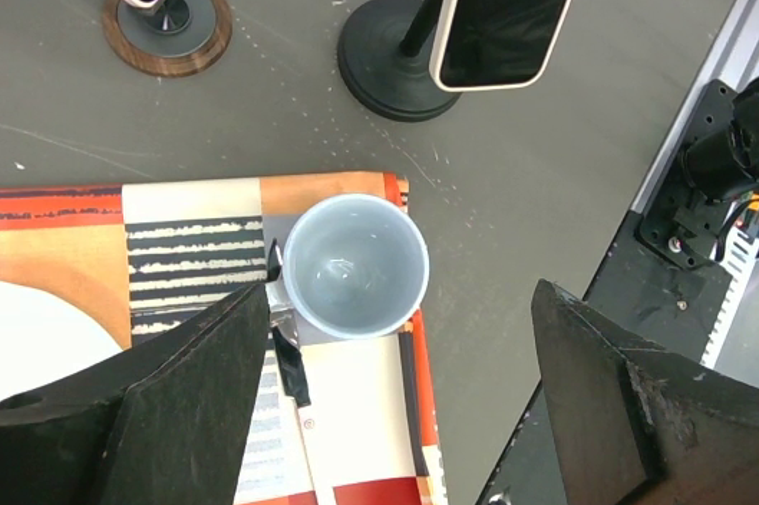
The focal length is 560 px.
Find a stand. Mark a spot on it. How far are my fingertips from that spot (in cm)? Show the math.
Where the fingertips would meet: pixel (398, 298), depth ≈ 14.9 cm
Stand: pixel (178, 39), depth ≈ 42.2 cm
Forward = object depth - fingertip depth = 42.2 - 14.9 = 27.3 cm
Right of the fingertips ≈ -16.5 cm
Down from the fingertips ≈ -16.1 cm
Straight-line distance = sqrt(forward^2 + right^2 + down^2) = sqrt(27.3^2 + (-16.5)^2 + (-16.1)^2) = 35.7 cm
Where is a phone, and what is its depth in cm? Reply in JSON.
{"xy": [507, 2], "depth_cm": 30.4}
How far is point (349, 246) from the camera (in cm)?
38.3
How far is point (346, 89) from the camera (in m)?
0.458
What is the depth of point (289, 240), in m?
0.318
